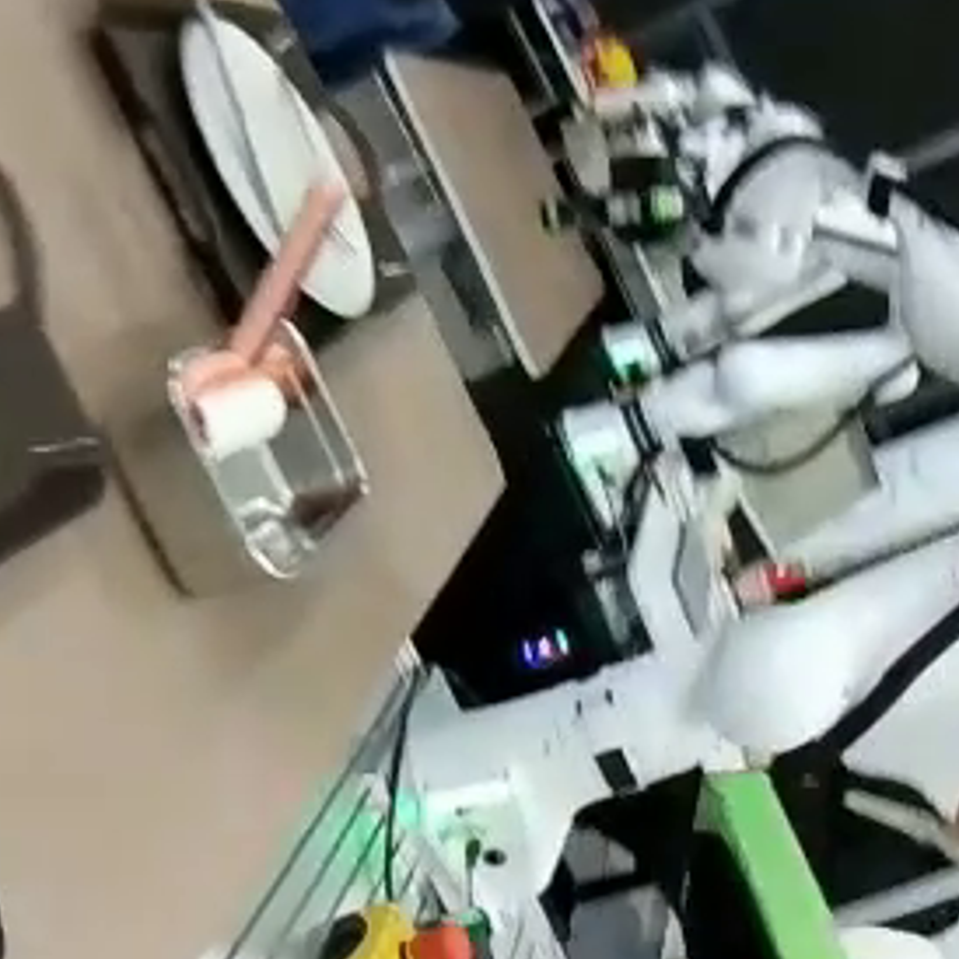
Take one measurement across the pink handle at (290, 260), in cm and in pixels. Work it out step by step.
Physical size ≈ 10.5 cm
Edges: (242, 358), (330, 182)
Size in the image = √((330 - 242)² + (358 - 182)²) = 197 px
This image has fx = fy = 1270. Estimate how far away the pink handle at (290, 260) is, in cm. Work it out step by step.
Distance from the camera = focal length × physical size / size in the image = 1270 × 10.5 / 197 = 67.7 cm
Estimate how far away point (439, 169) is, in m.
2.091
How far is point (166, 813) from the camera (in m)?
0.565
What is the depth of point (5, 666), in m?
0.507
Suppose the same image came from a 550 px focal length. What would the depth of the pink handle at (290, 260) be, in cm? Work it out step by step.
Distance from the camera = focal length × physical size / size in the image = 550 × 10.5 / 197 = 29.3 cm
